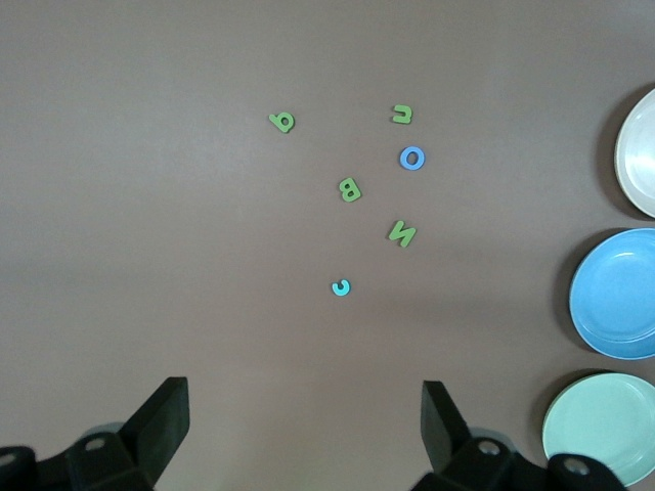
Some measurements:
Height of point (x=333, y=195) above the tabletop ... 0 centimeters
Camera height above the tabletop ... 58 centimeters
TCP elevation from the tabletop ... 43 centimeters
